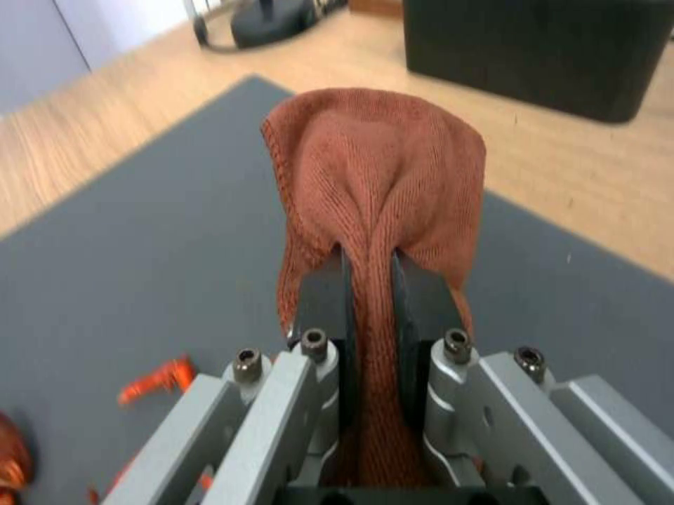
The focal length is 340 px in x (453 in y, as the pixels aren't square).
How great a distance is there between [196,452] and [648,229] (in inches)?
11.61

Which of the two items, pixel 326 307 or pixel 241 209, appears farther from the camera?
pixel 241 209

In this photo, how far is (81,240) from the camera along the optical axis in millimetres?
338

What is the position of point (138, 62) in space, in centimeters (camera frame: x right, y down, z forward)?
(-37.1, -26.8, 63.1)

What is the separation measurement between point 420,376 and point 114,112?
589 millimetres

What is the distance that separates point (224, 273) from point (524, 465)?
0.817ft

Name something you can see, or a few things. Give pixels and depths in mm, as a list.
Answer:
- mat [140,231]: 329 mm
- cloth [379,167]: 138 mm

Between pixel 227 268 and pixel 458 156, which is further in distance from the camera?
pixel 227 268

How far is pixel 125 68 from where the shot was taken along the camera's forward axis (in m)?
0.629

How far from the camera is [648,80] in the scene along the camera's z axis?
28.5 cm

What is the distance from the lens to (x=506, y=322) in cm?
21.1

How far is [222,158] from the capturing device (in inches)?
14.87

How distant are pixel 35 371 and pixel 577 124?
1.557 ft

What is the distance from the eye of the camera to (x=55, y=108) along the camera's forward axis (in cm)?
57.4

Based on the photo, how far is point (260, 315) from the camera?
0.247m

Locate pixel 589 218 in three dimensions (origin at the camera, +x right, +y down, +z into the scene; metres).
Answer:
(0.183, -0.020, 0.247)

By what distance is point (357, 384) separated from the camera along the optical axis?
0.354 ft

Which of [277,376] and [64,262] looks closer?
[277,376]
